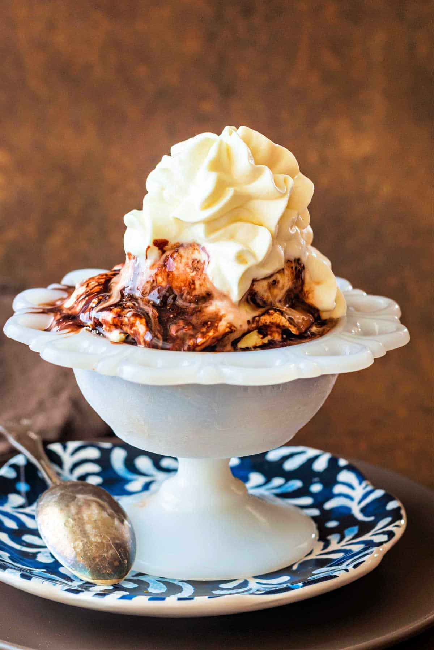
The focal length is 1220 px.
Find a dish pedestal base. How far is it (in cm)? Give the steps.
Location: (215, 526)
Endpoints: (131, 519), (317, 536)
Apparent size = √((317 - 131)² + (536 - 519)²) = 187 px
Real size ≈ 6.9 cm
Depth = focal length × real size / apparent size = 1220 × 6.9 / 187 = 45.0 cm
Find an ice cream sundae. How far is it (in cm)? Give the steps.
Location: (215, 256)
Endpoints: (49, 329), (311, 194)
Apparent size = √((311 - 49)² + (329 - 194)²) = 295 px
Real size ≈ 10.2 cm
Depth = focal length × real size / apparent size = 1220 × 10.2 / 295 = 42.2 cm
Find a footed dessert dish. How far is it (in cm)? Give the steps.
Location: (239, 331)
Endpoints: (203, 578), (229, 126)
Apparent size = √((229 - 203)² + (578 - 126)²) = 453 px
Real size ≈ 15.6 cm
Depth = focal length × real size / apparent size = 1220 × 15.6 / 453 = 42.0 cm
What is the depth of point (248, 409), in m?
0.41
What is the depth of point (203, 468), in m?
0.46
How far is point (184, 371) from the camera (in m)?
0.38
